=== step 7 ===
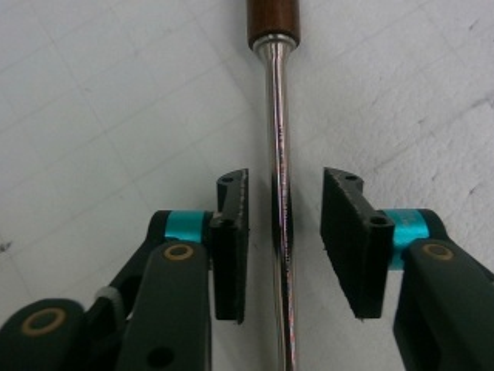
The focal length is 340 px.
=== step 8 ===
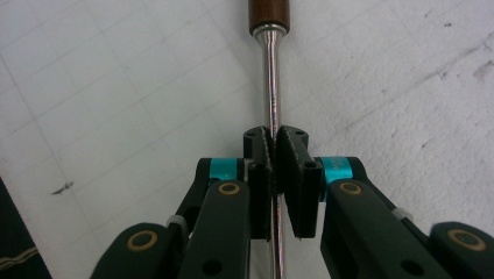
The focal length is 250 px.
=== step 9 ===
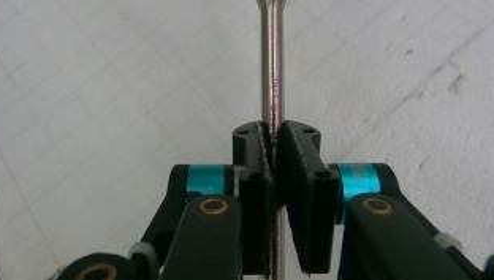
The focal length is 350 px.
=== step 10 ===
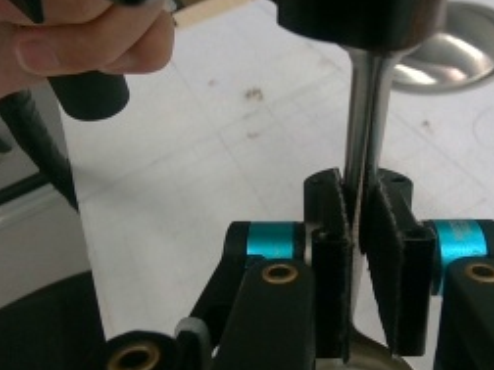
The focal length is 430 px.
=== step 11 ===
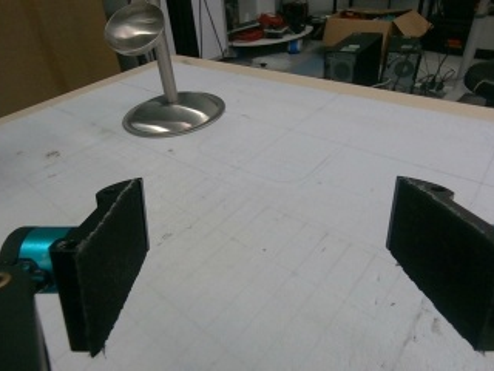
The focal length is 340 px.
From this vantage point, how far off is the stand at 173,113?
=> 456 millimetres.
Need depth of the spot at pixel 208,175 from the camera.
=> 348 millimetres.
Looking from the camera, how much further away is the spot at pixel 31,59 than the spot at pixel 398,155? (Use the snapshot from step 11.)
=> 1233 millimetres.
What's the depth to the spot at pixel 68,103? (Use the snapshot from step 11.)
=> 562 millimetres.
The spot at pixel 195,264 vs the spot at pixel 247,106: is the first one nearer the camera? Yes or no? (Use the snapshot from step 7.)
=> Yes.
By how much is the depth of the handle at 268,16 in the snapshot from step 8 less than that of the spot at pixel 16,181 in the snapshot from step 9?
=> 73 millimetres.
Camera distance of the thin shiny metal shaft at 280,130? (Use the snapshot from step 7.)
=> 108 millimetres.
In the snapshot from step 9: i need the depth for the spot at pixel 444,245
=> 63 millimetres.
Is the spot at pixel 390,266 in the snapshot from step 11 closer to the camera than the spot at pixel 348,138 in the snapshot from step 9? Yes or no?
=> No.
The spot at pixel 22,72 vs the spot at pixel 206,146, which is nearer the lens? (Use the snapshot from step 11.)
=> The spot at pixel 206,146.
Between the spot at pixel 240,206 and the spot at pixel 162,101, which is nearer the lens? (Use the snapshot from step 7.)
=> The spot at pixel 240,206.
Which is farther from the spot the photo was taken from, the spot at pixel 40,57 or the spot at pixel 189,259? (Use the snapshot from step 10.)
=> The spot at pixel 189,259.
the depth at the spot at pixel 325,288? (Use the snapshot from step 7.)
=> 110 millimetres.
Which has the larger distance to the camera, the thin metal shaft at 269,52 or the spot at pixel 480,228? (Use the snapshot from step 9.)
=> The spot at pixel 480,228.
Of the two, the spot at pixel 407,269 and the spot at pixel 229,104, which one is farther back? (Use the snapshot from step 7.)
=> The spot at pixel 229,104.
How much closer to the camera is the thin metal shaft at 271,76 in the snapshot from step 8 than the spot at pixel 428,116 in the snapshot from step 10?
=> 213 millimetres.
